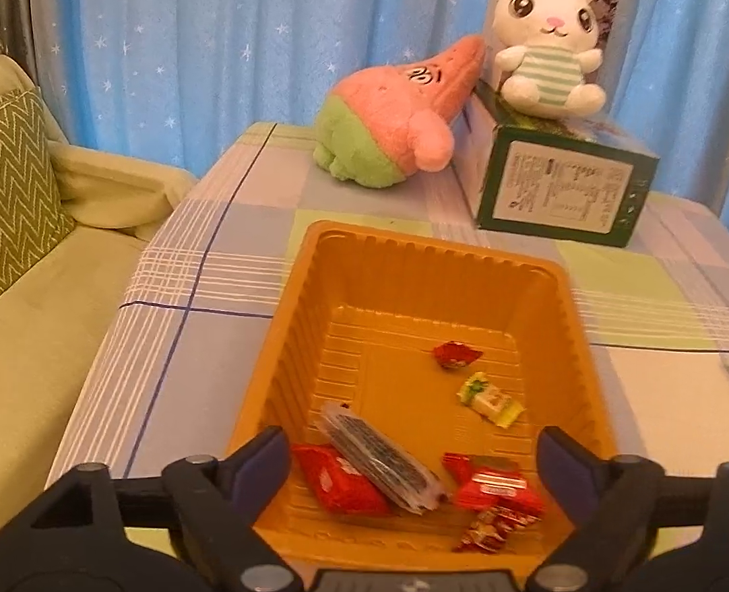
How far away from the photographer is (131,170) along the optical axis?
3.276ft

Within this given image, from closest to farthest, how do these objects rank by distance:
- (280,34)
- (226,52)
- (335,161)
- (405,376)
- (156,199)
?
(405,376) < (335,161) < (280,34) < (226,52) < (156,199)

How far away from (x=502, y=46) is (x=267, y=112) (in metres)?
0.592

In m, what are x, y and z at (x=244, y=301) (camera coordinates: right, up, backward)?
(-0.103, -0.004, -0.424)

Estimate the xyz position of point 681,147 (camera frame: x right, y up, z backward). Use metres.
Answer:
(0.579, 0.284, -0.772)

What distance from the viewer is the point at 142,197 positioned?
101.6 centimetres

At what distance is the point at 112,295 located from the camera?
0.911 meters

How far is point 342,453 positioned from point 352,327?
0.142 meters

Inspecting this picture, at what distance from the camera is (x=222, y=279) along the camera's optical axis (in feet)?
1.451

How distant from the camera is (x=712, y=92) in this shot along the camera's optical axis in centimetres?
67.5

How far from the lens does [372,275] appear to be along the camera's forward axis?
16.43 inches

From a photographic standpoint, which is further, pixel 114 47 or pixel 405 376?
pixel 114 47

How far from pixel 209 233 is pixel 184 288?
87mm

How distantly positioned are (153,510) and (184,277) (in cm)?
37.6

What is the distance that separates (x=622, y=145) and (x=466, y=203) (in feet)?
0.668

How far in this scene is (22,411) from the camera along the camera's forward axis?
26.66 inches

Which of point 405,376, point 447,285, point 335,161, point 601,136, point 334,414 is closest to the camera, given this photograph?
point 334,414

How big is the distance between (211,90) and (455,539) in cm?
102.4

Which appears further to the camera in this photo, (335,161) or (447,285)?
(335,161)

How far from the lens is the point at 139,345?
37.1 centimetres

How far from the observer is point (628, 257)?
0.557 m

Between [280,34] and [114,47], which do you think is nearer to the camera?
[280,34]

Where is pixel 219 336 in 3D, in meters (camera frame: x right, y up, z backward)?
(-0.116, -0.031, -0.390)
